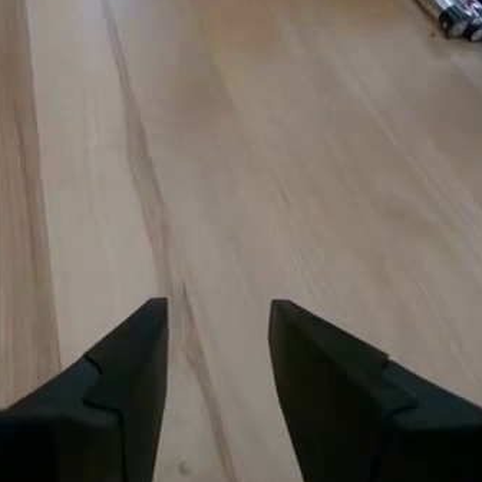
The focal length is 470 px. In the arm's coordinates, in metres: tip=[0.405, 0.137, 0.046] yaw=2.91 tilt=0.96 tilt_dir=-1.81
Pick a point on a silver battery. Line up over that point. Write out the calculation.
Silver battery: pixel (438, 0)
Where the gripper would land: (207, 375)
Offset right in the image ~ 0.145 m
Offset up in the image ~ 0.222 m
Image right, in the arm's axes = (cos(yaw), sin(yaw)) = (cos(2.91), sin(2.91)) = (-0.973, 0.230)
Image up, in the arm's axes = (-sin(yaw), cos(yaw)) = (-0.230, -0.973)
Move = offset right * image right + offset up * image up = 0.145 * (-0.973, 0.230) + 0.222 * (-0.230, -0.973) = (-0.192, -0.183) m
Goal = tip + move = (0.405, 0.137) + (-0.192, -0.183) = (0.213, -0.046) m
Distance to move = sqrt((-0.192)**2 + (-0.183)**2) = 0.265 m
Lined up before moving (within 0.02 m)? 0.265 >= 0.02, so no
